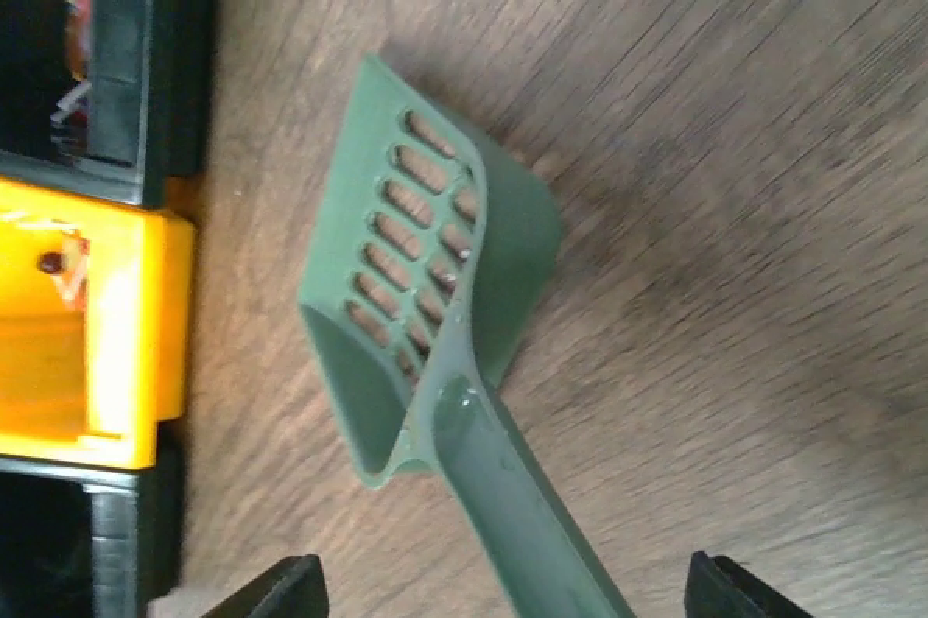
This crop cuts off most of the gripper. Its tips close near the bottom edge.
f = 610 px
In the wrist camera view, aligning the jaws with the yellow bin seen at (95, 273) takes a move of 16.8 centimeters left and 0.4 centimeters up.
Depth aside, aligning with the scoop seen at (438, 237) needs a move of 1.9 centimeters left and 3.4 centimeters up.
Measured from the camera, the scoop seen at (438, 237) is 17.2 centimeters away.
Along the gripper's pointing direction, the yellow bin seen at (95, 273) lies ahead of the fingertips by 16.8 centimeters.
